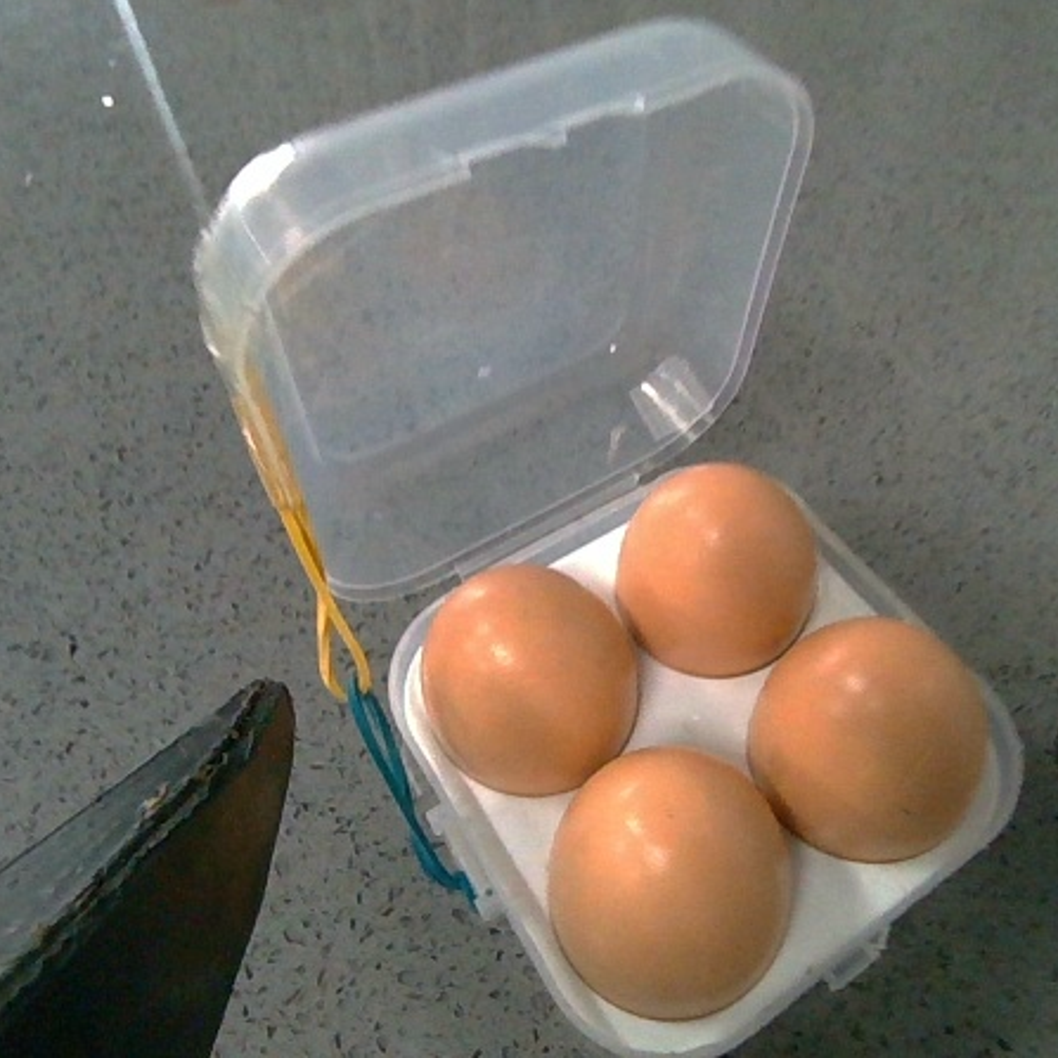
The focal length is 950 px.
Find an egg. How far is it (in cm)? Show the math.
Position in the image: (668, 893)
Opposite edges: (550, 884), (791, 884)
Apparent span = 791 - 550 = 241 px
Real span ≈ 3.7 cm
Depth = focal length × real span / apparent span = 950 × 3.7 / 241 = 14.6 cm
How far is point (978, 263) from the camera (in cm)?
31.1
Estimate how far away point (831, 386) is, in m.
0.277
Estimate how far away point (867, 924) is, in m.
0.150
